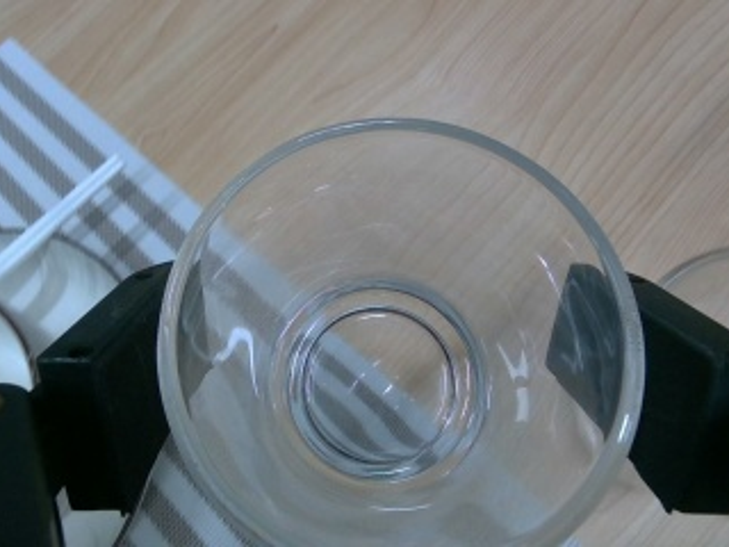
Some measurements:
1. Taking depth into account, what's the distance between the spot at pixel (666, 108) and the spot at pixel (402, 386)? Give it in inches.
Roughly 7.5 in.
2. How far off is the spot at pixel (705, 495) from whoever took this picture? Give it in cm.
Roughly 7.4 cm.
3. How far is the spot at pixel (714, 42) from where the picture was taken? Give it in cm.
Roughly 26.1 cm.
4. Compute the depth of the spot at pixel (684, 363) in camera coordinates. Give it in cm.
Roughly 7.4 cm.
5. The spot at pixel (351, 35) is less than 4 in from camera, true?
No.
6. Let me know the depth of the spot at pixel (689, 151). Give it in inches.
Roughly 9.6 in.
